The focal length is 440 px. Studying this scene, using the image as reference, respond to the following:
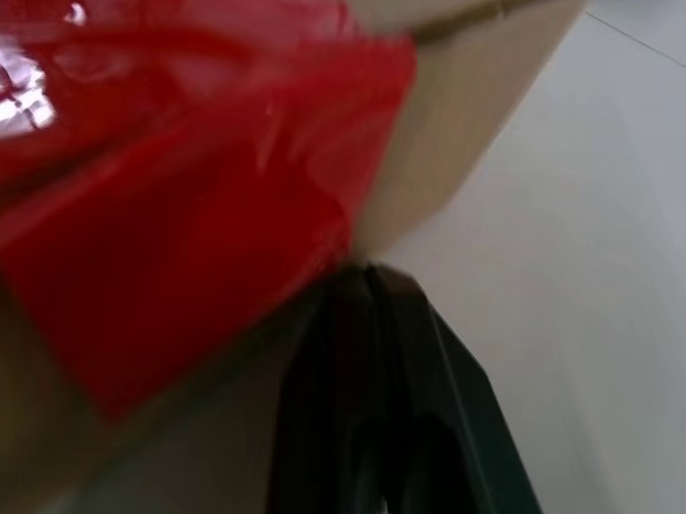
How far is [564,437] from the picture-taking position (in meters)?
0.098

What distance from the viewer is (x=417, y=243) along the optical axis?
10.3 centimetres

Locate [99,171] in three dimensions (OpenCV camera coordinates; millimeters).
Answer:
(-49, -17, 87)

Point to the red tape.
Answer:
[183, 211]

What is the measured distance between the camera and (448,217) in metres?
0.116

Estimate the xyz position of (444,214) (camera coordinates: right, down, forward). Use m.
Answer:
(0.027, -0.011, 0.116)

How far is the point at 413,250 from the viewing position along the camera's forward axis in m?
0.101

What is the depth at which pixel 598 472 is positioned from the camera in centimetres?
9.5

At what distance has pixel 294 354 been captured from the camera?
6.7 cm

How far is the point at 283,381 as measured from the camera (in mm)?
64

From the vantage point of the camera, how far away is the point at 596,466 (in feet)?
0.315
